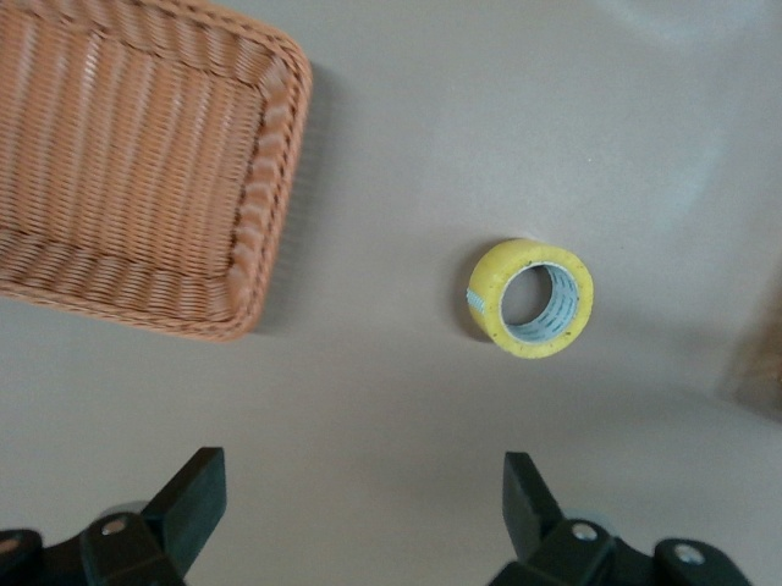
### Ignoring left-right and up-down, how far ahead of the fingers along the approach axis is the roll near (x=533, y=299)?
Approximately 33.3cm

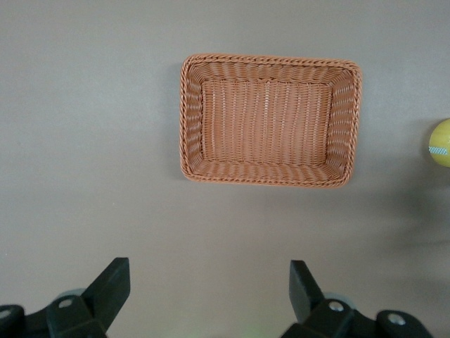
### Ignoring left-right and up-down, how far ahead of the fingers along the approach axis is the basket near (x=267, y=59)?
Approximately 36.5cm

